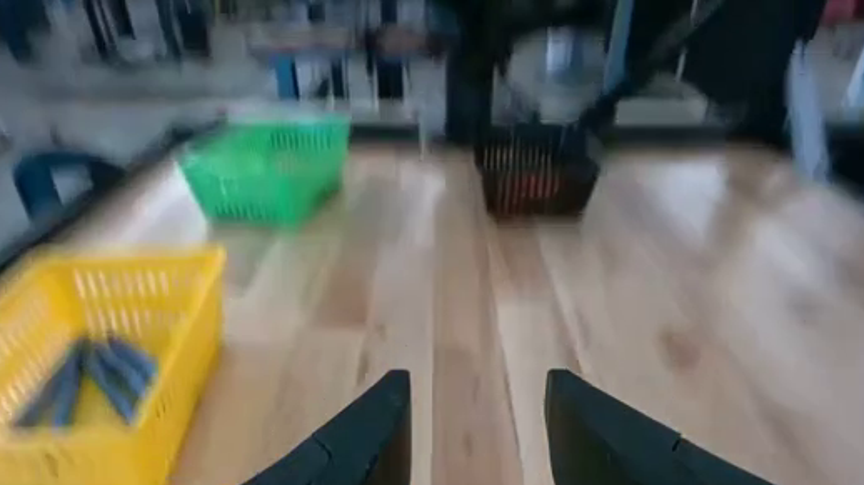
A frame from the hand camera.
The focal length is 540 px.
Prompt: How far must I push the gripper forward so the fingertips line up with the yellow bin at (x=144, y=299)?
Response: approximately 21.6 centimeters

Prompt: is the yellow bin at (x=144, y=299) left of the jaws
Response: yes

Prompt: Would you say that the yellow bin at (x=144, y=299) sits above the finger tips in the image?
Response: yes

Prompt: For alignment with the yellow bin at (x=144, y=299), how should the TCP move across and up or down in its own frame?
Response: left 19.1 centimeters; down 5.5 centimeters

